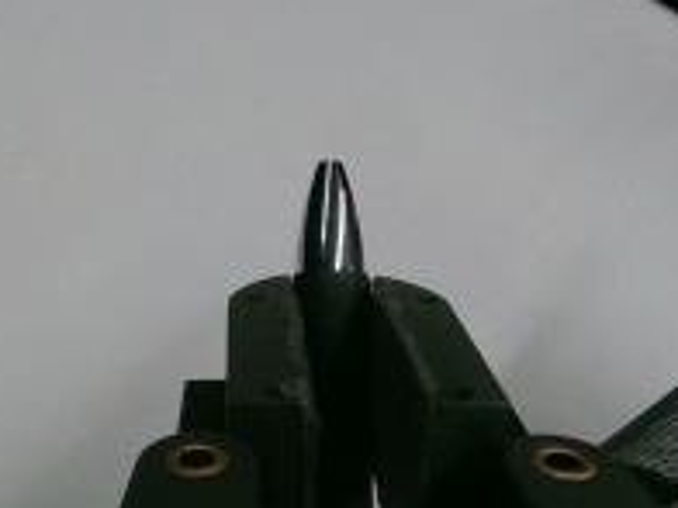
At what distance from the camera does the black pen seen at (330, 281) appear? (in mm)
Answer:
around 104mm
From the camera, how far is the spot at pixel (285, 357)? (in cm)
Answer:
around 8.5cm
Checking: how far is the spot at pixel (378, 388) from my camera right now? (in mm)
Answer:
around 97mm
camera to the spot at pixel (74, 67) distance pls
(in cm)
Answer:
around 29.9cm
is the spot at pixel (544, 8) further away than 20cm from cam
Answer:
yes
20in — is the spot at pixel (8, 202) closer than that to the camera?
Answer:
yes
